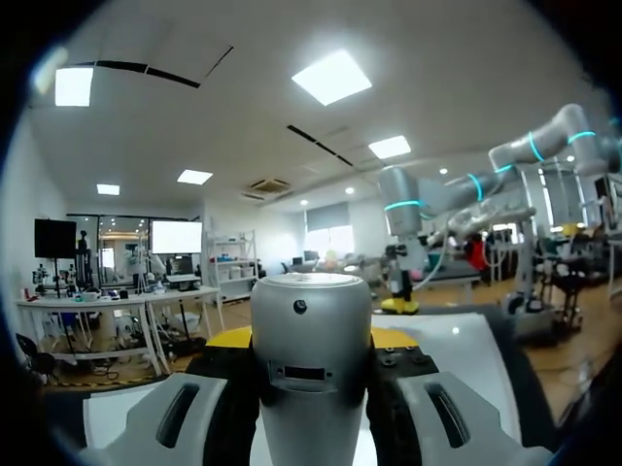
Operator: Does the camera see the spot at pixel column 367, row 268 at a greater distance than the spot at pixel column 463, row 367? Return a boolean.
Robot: true
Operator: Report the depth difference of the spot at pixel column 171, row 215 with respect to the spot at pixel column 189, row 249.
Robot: 2.67m
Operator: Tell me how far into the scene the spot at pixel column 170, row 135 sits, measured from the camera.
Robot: 1.91m
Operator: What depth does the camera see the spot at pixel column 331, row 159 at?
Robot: 3.45m
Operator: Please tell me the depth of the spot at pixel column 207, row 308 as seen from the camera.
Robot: 3.85m
